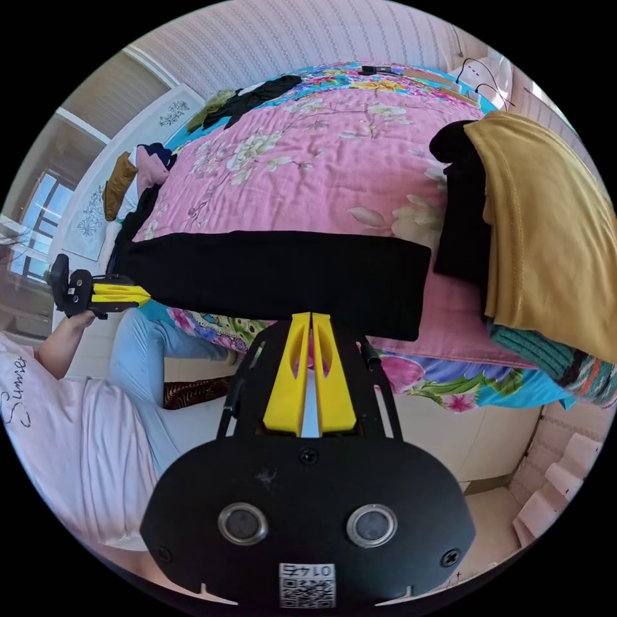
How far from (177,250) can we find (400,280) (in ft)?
1.45

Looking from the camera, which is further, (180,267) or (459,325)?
(180,267)

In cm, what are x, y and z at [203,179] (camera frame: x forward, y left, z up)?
(39.4, 32.1, 40.8)

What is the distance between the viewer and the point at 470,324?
15.8 cm

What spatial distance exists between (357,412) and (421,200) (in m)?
0.28

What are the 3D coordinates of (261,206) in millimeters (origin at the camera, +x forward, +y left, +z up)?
(274, 84, 189)

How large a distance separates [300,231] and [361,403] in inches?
9.41

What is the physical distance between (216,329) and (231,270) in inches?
5.03

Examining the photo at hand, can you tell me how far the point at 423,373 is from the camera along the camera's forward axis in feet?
0.62

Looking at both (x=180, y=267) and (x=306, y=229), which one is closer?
(x=306, y=229)

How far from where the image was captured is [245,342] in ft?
1.01

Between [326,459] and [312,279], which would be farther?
[312,279]

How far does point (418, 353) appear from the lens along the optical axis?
0.18 metres

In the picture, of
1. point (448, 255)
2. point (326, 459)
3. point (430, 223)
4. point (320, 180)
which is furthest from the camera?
point (320, 180)

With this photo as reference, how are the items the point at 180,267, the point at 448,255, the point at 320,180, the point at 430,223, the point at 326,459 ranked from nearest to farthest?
1. the point at 326,459
2. the point at 448,255
3. the point at 430,223
4. the point at 320,180
5. the point at 180,267

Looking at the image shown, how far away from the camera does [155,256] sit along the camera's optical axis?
35.5cm

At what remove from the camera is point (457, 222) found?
0.432 feet

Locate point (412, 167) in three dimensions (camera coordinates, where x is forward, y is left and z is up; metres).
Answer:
(0.204, -0.170, 0.241)

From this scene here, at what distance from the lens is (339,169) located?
0.790 ft

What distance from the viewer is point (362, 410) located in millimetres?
61

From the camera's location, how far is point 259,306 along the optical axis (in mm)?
247

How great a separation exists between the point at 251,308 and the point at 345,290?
136 mm

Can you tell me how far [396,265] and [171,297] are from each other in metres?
0.43
